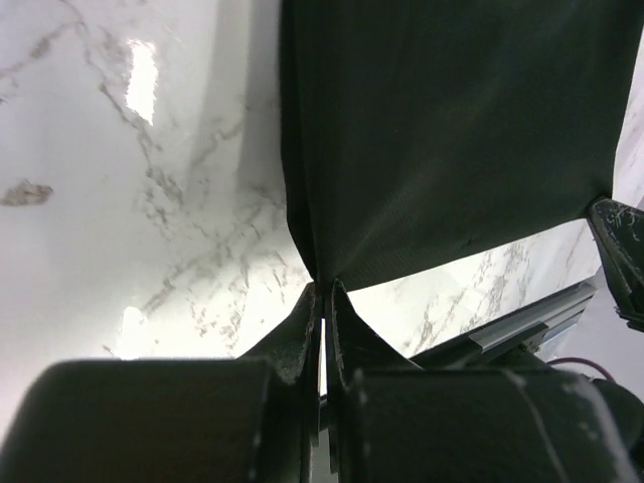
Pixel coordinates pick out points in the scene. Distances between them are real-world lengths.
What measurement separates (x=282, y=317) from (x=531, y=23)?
184mm

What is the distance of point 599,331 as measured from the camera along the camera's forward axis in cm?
66.7

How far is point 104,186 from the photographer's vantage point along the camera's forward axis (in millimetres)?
112

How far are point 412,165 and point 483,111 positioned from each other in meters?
0.051

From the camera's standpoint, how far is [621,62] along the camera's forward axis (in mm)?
235

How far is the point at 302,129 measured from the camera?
0.453 feet

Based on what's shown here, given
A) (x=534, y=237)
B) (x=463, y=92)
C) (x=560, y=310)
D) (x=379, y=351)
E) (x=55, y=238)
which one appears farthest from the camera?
(x=560, y=310)

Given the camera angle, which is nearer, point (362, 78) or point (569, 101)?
point (362, 78)

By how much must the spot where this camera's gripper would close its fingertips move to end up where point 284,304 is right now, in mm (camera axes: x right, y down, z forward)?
(-19, 10, 36)

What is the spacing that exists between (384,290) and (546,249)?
0.791ft

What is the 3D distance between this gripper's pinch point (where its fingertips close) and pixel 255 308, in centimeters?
4.0

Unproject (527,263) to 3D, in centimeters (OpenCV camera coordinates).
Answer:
(19.1, 1.9, 37.4)

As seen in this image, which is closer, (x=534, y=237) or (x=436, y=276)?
(x=436, y=276)

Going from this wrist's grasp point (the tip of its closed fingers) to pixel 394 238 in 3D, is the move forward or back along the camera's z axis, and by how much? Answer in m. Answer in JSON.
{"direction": "forward", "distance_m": 0.037}

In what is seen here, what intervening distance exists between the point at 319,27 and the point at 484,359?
382 millimetres

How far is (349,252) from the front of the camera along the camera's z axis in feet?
0.545

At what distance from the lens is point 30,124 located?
95mm

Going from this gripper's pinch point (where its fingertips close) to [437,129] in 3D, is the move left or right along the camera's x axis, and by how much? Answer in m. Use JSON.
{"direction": "right", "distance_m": 0.051}

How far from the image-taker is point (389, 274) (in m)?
0.196

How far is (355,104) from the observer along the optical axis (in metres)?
0.144

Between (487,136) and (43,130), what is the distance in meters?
0.185

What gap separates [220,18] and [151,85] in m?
0.027

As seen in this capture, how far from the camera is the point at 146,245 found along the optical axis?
0.421 ft

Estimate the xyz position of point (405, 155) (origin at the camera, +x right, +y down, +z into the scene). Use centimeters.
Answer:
(3.4, -3.8, 17.1)

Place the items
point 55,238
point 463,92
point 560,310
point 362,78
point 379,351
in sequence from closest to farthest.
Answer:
point 379,351 < point 55,238 < point 362,78 < point 463,92 < point 560,310

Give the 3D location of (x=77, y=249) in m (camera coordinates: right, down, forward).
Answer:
(-0.074, 0.002, 0.116)

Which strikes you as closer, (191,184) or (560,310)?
(191,184)
